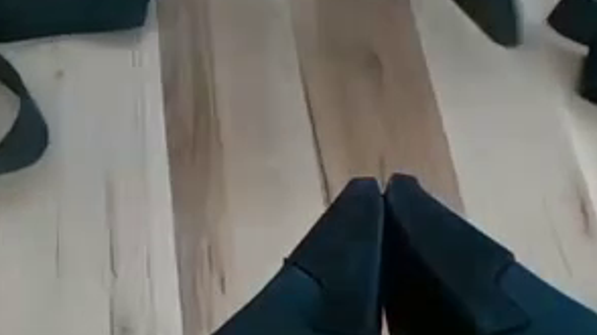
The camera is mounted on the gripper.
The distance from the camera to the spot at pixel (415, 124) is 21.2 cm.
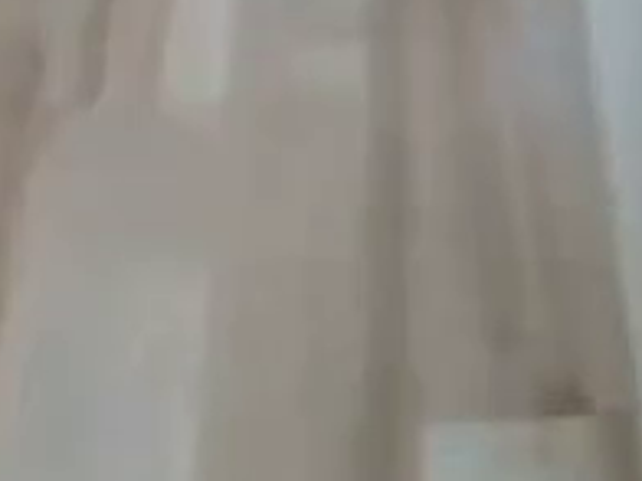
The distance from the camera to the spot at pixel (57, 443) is 21.6 cm.
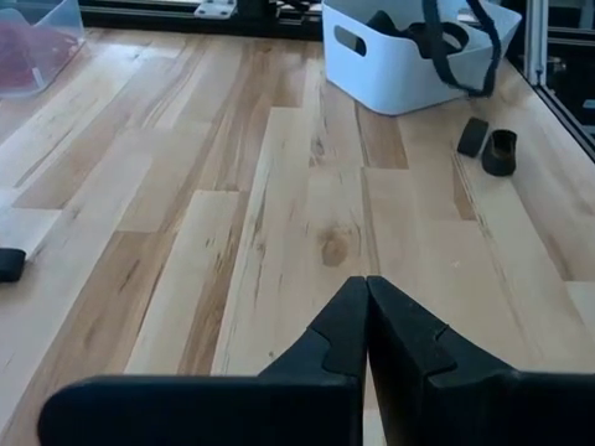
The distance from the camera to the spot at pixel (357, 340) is 6.8 cm.
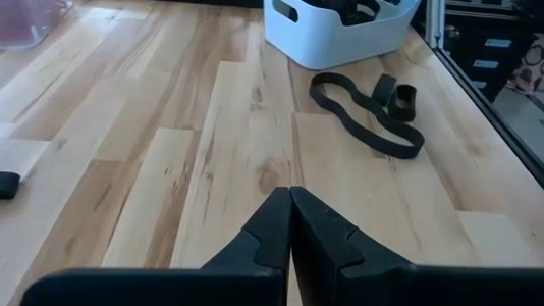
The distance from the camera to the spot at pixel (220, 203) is 25.8 cm.
